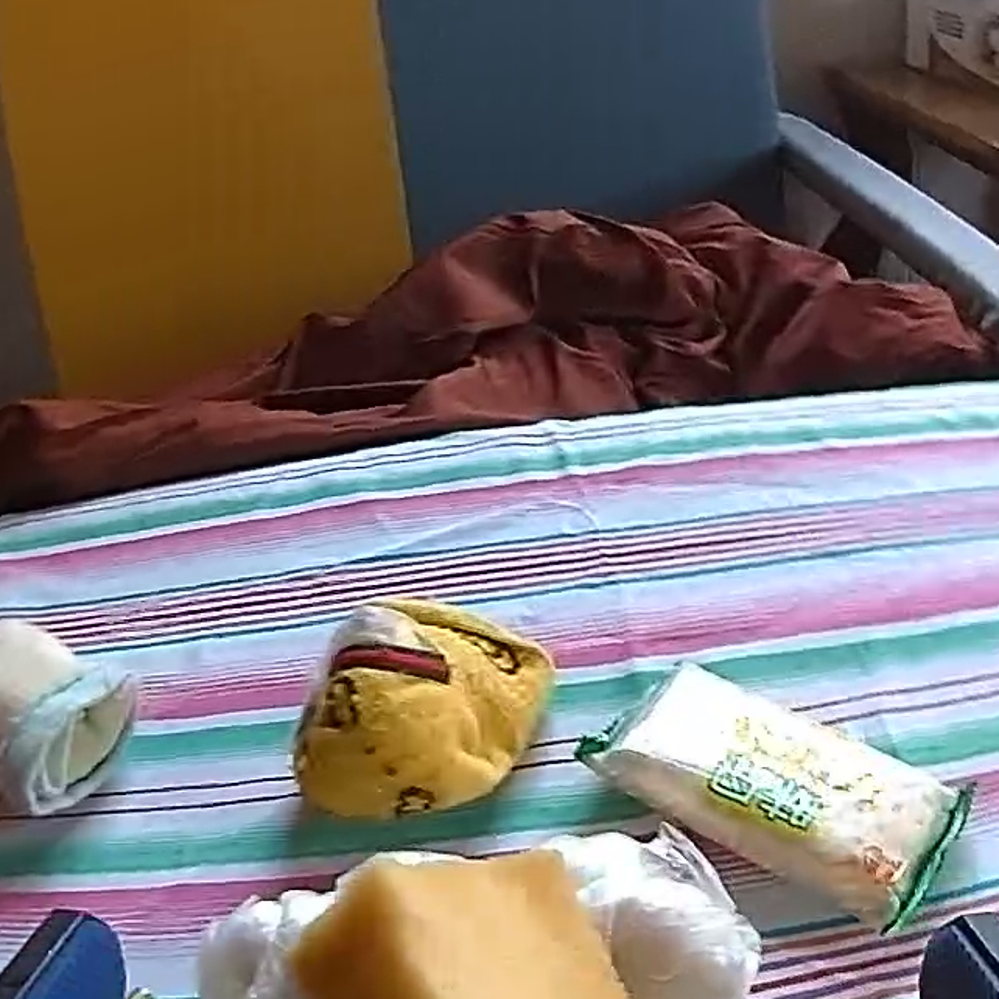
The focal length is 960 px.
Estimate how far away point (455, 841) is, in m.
0.272
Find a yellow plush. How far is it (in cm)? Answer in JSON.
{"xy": [416, 724], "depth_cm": 25.5}
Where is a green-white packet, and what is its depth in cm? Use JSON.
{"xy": [774, 794], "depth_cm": 24.7}
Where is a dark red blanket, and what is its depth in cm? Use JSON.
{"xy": [462, 358], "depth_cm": 51.5}
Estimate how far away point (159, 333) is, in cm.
87.4
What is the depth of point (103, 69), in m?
0.726
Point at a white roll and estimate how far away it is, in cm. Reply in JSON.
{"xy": [35, 716], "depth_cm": 27.3}
